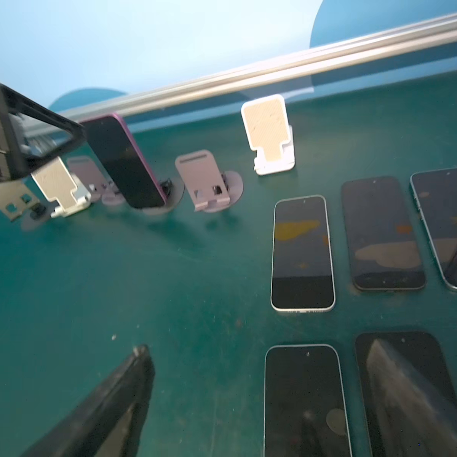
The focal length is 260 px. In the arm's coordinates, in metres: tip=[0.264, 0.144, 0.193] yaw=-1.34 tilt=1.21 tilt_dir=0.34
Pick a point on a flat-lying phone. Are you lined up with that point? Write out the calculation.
Flat-lying phone: pixel (305, 417)
Going straight down, the gripper lands at: (310, 413)
Error right in the picture: about -0.006 m
Error up in the picture: about -0.002 m
Picture right, in the arm's axes = (cos(yaw), sin(yaw)) = (cos(-1.34), sin(-1.34)) = (0.229, -0.973)
Picture up, in the arm's axes = (-sin(yaw), cos(yaw)) = (0.973, 0.229)
Move = error right * picture right + error up * picture up = -0.006 * (0.229, -0.973) + (-0.002) * (0.973, 0.229) = (-0.003, 0.005) m
New position = tip + move = (0.264, 0.144) + (-0.003, 0.005) = (0.261, 0.149) m
Length of the move = sqrt((-0.003)^2 + 0.005^2) = 0.006 m
Lined up (within 0.02 m)? 0.006 < 0.02, so yes
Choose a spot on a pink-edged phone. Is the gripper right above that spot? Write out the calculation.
Pink-edged phone: pixel (110, 138)
Going straight down, the gripper lands at: (310, 413)
Error right in the picture: about -0.211 m
Error up in the picture: about 0.277 m
Picture right, in the arm's axes = (cos(yaw), sin(yaw)) = (cos(-1.34), sin(-1.34)) = (0.229, -0.973)
Picture up, in the arm's axes = (-sin(yaw), cos(yaw)) = (0.973, 0.229)
Move = error right * picture right + error up * picture up = -0.211 * (0.229, -0.973) + 0.277 * (0.973, 0.229) = (0.221, 0.269) m
New position = tip + move = (0.264, 0.144) + (0.221, 0.269) = (0.485, 0.413) m
Length of the move = sqrt(0.221^2 + 0.269^2) = 0.348 m
Lined up (within 0.02 m)? 0.348 >= 0.02, so no
